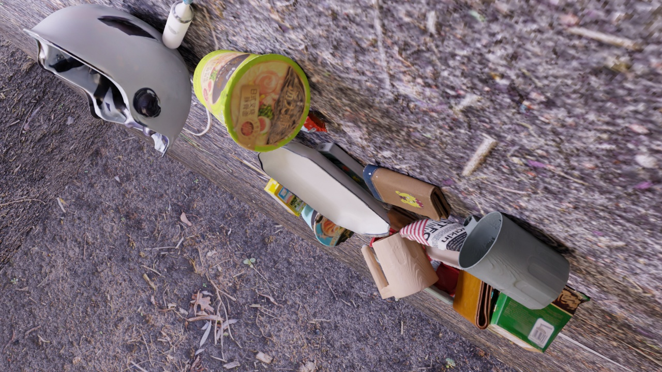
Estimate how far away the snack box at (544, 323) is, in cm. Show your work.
Edge pixels: (493, 306), (588, 300)
Physical span ≈ 14.8 cm
Apparent span = √((588 - 493)² + (306 - 300)²) = 95 px
Focal length ≈ 470 px
Distance from the camera = focal length × physical span / apparent span = 470 × 14.8 / 95 = 73.2 cm
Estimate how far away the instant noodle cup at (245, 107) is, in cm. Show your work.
Edge pixels: (194, 92), (310, 92)
Physical span ≈ 13.9 cm
Apparent span = 310 - 194 = 116 px
Distance from the camera = focal length × physical span / apparent span = 470 × 13.9 / 116 = 56.3 cm
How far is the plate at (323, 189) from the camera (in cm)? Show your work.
Edge pixels: (274, 149), (387, 234)
Physical span ≈ 24.0 cm
Apparent span = √((387 - 274)² + (234 - 149)²) = 141 px
Distance from the camera = focal length × physical span / apparent span = 470 × 24.0 / 141 = 80.0 cm
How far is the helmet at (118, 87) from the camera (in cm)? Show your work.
Edge pixels: (54, 11), (181, 131)
Physical span ≈ 26.7 cm
Apparent span = √((181 - 54)² + (131 - 11)²) = 175 px
Distance from the camera = focal length × physical span / apparent span = 470 × 26.7 / 175 = 71.7 cm
